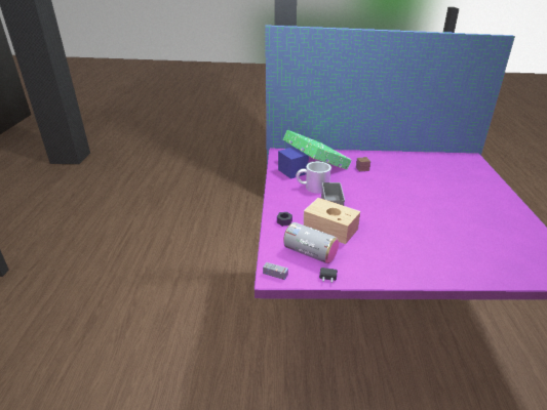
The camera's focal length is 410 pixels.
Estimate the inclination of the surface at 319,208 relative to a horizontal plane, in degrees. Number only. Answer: 0
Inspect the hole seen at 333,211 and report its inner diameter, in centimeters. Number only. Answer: 4.0
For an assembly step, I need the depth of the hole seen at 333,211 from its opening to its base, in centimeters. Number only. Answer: 2.2
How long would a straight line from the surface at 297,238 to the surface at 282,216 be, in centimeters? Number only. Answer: 16.6
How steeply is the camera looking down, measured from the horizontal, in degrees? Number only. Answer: 32
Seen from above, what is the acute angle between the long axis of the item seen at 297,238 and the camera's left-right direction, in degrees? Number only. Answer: 34
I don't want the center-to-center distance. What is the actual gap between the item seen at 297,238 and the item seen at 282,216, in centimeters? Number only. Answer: 6.4
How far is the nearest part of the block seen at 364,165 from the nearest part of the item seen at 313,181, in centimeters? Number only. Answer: 14.9
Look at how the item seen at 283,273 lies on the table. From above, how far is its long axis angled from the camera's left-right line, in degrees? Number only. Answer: 24
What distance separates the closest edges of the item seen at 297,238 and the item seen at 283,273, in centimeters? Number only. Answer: 6.5
